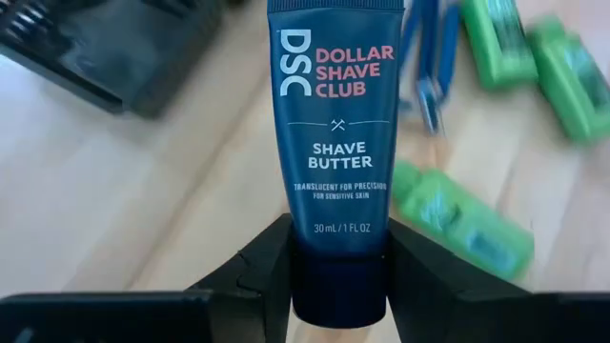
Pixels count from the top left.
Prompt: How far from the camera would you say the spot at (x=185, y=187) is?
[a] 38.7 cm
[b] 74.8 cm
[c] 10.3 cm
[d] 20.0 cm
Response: [d]

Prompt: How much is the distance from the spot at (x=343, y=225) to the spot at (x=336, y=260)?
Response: 1.0 cm.

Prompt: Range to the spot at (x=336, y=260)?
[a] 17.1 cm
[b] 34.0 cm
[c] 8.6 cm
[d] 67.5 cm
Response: [c]

